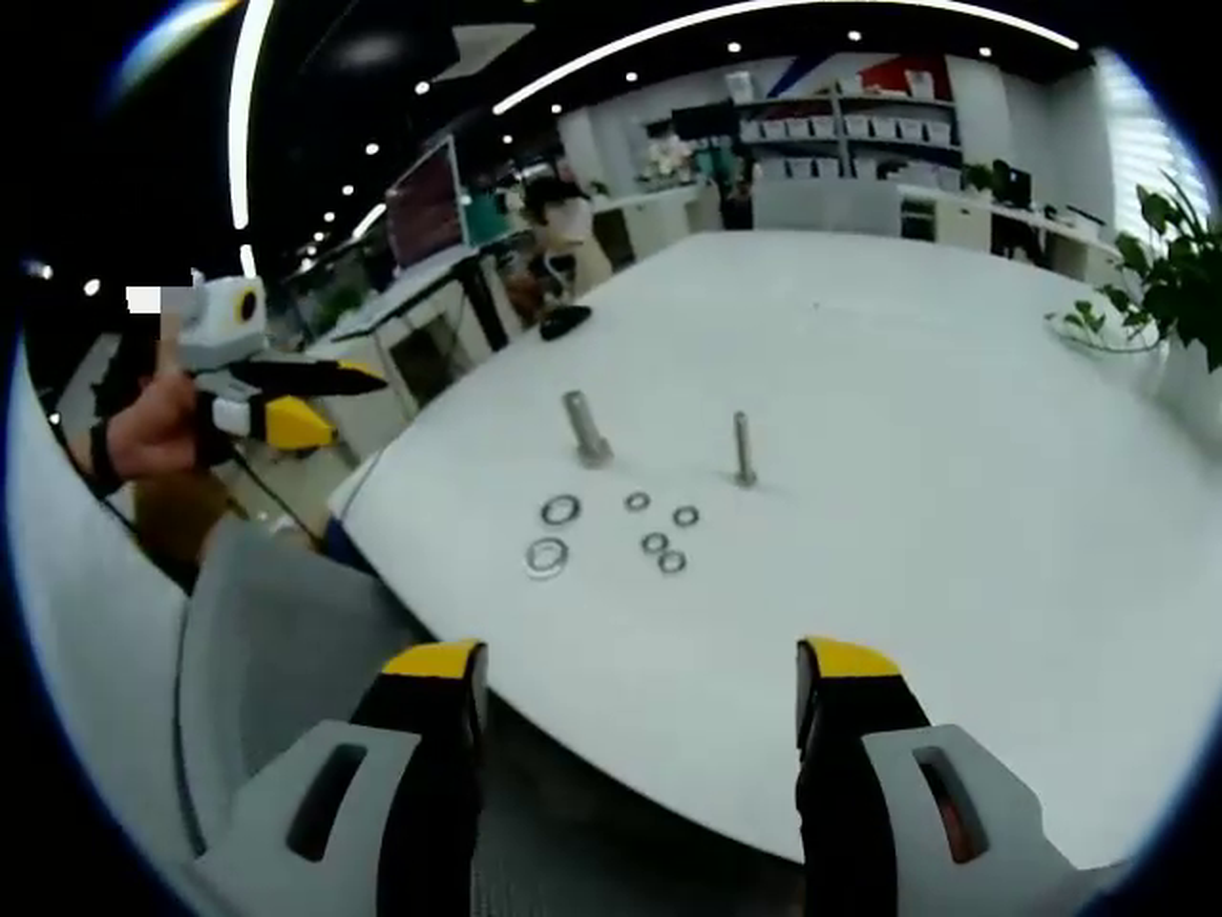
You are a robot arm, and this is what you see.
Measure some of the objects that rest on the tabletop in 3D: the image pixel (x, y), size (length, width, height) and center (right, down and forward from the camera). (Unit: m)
1. silver metal bolt: [745, 474]; [0.014, 0.011, 0.055]; [0.095, -0.002, 0.280] m

